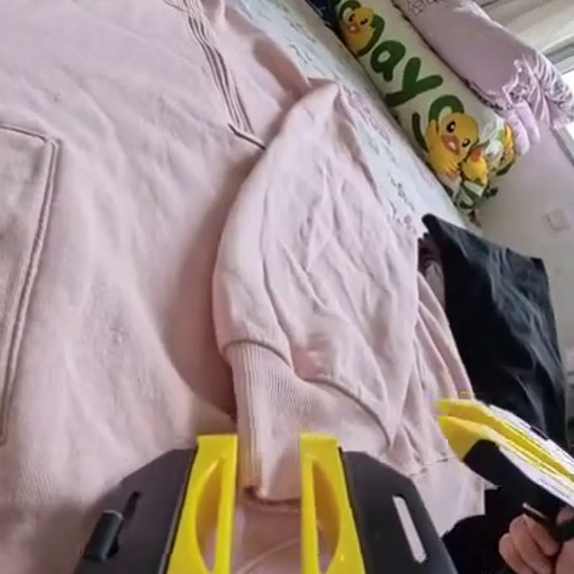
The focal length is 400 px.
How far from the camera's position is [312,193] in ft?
1.424

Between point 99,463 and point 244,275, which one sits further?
point 244,275

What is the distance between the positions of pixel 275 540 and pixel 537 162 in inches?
82.48

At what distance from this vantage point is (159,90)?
0.336 metres

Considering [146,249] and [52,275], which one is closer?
[52,275]

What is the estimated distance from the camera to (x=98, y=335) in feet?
0.549

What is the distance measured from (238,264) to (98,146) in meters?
0.118

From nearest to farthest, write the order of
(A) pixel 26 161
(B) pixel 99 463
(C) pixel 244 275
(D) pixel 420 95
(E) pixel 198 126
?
(B) pixel 99 463
(A) pixel 26 161
(C) pixel 244 275
(E) pixel 198 126
(D) pixel 420 95

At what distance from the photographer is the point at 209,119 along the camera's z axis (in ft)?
1.206

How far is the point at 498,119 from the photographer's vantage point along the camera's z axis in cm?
131.8

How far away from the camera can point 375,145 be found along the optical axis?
2.938 ft

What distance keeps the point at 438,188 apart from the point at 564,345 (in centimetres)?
88.8

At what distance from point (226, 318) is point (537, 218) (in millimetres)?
1935

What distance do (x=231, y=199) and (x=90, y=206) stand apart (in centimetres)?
13.5

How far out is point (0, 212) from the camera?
0.164 m

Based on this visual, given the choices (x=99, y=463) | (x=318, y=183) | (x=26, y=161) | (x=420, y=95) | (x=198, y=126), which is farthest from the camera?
(x=420, y=95)

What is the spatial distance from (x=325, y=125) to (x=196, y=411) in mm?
520

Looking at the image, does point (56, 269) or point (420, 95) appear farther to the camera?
point (420, 95)

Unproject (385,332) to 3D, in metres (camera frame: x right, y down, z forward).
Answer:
(0.099, 0.042, 0.396)

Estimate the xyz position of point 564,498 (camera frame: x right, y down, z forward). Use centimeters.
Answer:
(16.5, 10.7, 17.7)

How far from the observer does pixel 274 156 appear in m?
0.406

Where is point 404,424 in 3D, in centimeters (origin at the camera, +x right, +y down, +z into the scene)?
(11.0, 12.0, 34.4)

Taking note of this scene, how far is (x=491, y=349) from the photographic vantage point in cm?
59.3
